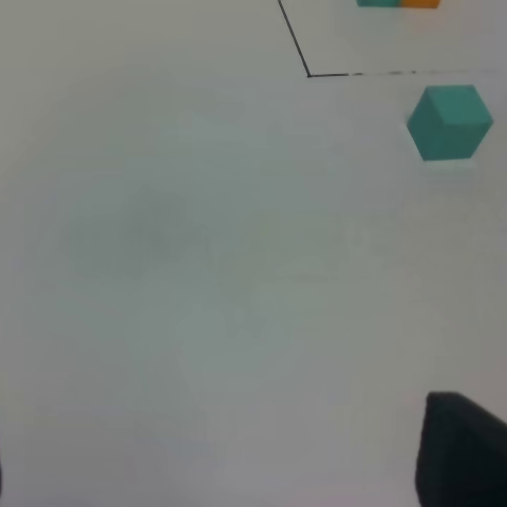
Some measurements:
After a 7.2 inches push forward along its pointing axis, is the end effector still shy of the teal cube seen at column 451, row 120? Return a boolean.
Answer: true
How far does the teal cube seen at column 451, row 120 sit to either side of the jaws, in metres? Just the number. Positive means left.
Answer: -0.183
